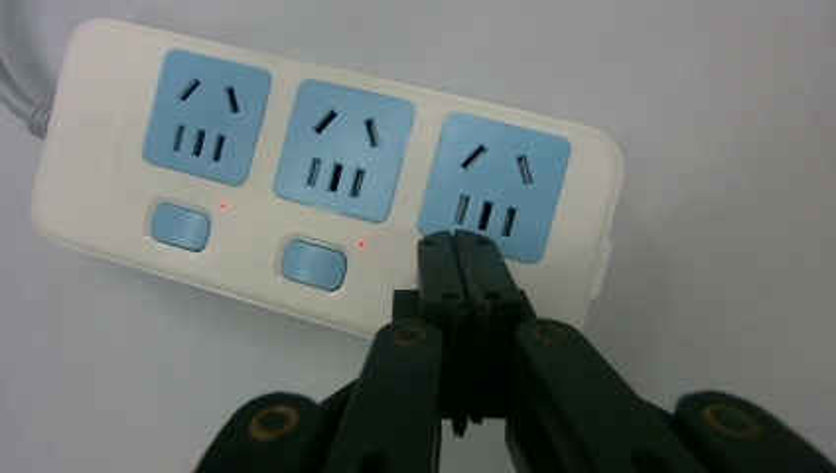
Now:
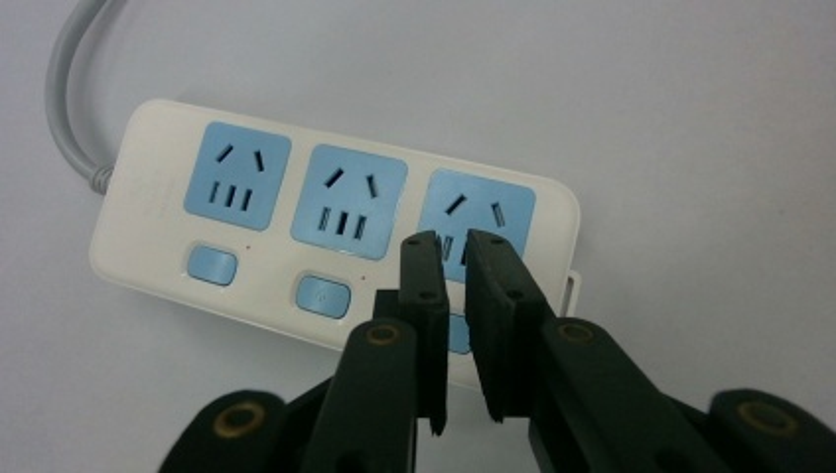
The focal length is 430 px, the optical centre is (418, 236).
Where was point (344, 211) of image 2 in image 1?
[337, 163]
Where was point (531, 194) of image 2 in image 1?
[565, 145]
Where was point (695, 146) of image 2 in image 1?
[752, 90]
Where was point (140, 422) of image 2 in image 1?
[112, 398]
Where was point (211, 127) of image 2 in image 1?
[172, 56]
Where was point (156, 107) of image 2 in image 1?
[100, 29]
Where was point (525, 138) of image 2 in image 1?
[551, 78]
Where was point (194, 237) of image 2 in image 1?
[157, 192]
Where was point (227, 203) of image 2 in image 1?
[195, 152]
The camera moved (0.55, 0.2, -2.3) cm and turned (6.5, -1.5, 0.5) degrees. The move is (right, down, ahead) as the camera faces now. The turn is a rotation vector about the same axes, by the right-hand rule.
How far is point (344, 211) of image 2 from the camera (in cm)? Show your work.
Same point in image 1: (337, 163)
Lens distortion: small
With the camera's turn undone = (337, 163) rotated by (-6.5, 1.5, -0.5) degrees = (349, 213)
Disparity in x = 349 - 344 = 5 px, too small to triangulate
Depth ≈ 14.4 cm
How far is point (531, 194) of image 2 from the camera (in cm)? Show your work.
Same point in image 1: (565, 145)
Lens distortion: small
With the camera's turn undone = (565, 145) rotated by (-6.5, 1.5, -0.5) degrees = (574, 193)
Disparity in x = 574 - 531 = 43 px
Pixels from centre = 574 - 418 = 156 px
Depth = (focal length * move right - pixels from centre * move ahead) / disparity = (430 * 0.55 - 156 * (-2.3)) / 43 = (236.5 - (-358.8)) / 43 = 595.3 / 43 = 13.8 cm
